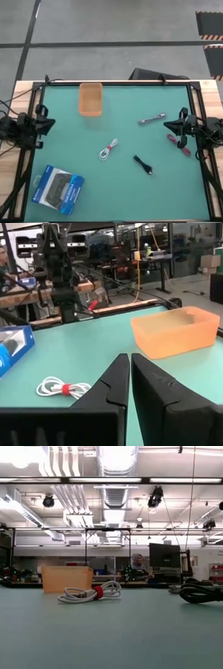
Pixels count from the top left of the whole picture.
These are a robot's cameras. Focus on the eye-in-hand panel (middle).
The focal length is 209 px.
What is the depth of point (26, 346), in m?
0.586
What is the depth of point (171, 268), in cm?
502.0
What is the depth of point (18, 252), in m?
0.542
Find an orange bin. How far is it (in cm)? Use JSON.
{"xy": [175, 330], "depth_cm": 44.8}
